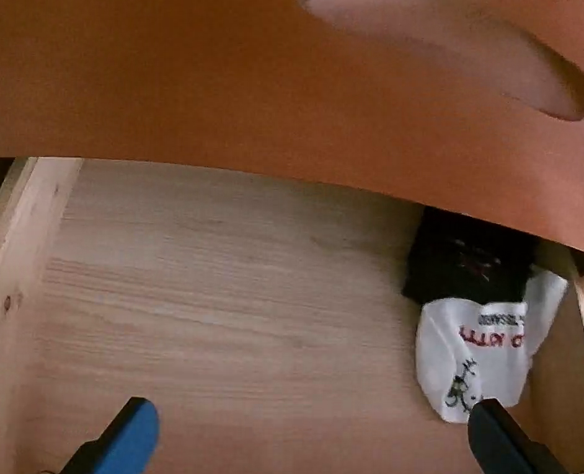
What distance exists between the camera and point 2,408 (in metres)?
0.131

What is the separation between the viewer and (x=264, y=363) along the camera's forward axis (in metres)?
0.203

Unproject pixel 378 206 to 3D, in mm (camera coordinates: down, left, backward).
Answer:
(-24, -64, -280)

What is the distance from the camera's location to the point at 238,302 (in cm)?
21.9

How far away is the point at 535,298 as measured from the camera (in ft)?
0.742

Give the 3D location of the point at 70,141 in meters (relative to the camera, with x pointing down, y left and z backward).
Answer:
(-0.039, 0.082, -0.123)

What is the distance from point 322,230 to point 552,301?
0.571ft

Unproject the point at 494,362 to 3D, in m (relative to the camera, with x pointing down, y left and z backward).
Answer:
(0.080, -0.134, -0.216)

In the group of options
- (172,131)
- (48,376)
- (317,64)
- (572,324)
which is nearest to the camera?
(317,64)

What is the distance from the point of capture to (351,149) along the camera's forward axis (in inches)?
5.15

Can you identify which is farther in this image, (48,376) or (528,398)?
(528,398)

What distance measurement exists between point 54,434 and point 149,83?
17.4 cm

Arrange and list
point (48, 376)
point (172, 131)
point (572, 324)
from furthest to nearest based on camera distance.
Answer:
point (572, 324) → point (48, 376) → point (172, 131)

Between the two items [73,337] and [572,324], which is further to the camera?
[572,324]

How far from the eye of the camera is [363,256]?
0.255 metres

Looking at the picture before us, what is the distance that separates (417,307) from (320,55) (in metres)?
0.193

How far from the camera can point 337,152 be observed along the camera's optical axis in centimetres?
13.3

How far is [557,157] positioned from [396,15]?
0.290ft

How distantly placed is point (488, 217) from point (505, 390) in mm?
136

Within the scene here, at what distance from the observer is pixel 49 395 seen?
161mm

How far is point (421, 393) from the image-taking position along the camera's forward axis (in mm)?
214

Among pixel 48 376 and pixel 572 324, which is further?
pixel 572 324

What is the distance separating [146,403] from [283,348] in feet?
0.400
